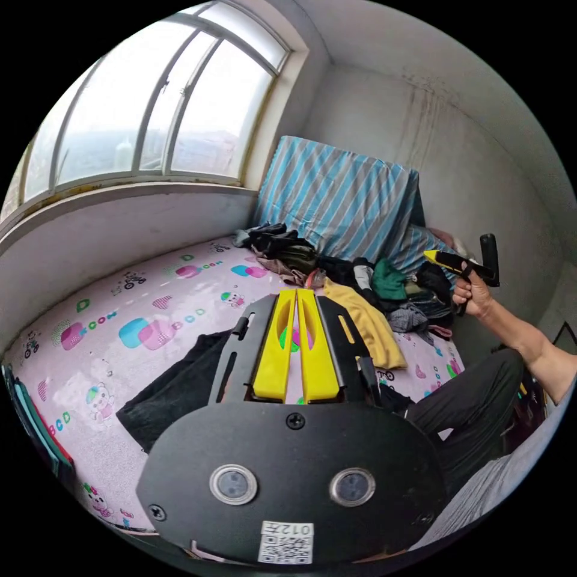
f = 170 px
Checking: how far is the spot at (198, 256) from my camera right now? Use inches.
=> 43.5 in
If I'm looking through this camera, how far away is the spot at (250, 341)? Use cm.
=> 8.3 cm
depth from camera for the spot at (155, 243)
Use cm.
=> 90.6 cm
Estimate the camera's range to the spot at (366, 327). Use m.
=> 0.782 m
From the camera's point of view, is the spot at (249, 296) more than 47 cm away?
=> Yes
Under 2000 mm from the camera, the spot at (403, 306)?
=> Yes
